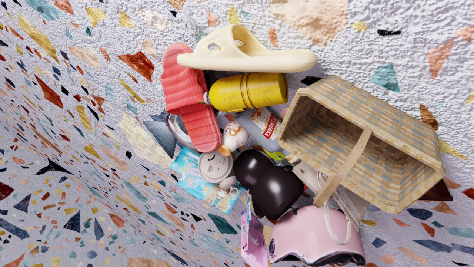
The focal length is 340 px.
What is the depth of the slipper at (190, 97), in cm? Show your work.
Edge pixels: (171, 44), (202, 152)
Actual span across the line of sight ≈ 24.1 cm
Span in the image = √((202 - 171)² + (152 - 44)²) = 112 px
Depth = focal length × actual span / span in the image = 340 × 24.1 / 112 = 73.2 cm
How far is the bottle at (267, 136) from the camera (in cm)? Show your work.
Edge pixels: (248, 109), (298, 162)
Actual span across the line of sight ≈ 16.2 cm
Span in the image = √((298 - 248)² + (162 - 109)²) = 73 px
Depth = focal length × actual span / span in the image = 340 × 16.2 / 73 = 75.5 cm
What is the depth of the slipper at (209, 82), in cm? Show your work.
Edge pixels: (226, 71), (185, 134)
Actual span across the line of sight ≈ 17.1 cm
Span in the image = √((226 - 185)² + (134 - 71)²) = 75 px
Depth = focal length × actual span / span in the image = 340 × 17.1 / 75 = 77.5 cm
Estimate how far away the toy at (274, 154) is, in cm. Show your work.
Edge pixels: (262, 150), (285, 157)
Actual span across the line of sight ≈ 5.7 cm
Span in the image = √((285 - 262)² + (157 - 150)²) = 24 px
Depth = focal length × actual span / span in the image = 340 × 5.7 / 24 = 80.8 cm
